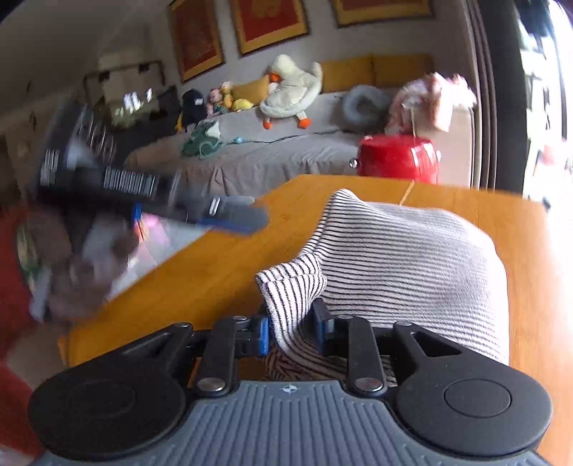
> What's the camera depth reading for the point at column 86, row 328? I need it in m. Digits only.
0.260
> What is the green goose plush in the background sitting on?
The goose plush is white rather than green, and it is sitting on the sofa.
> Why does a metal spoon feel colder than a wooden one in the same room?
Metal conducts heat away from your hand faster than wood does.
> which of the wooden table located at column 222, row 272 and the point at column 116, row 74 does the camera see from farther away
point at column 116, row 74
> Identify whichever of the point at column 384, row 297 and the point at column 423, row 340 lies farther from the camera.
point at column 384, row 297
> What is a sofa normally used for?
A sofa is normally used for sitting or lounging on.
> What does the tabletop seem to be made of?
Wood, or a wood-look material
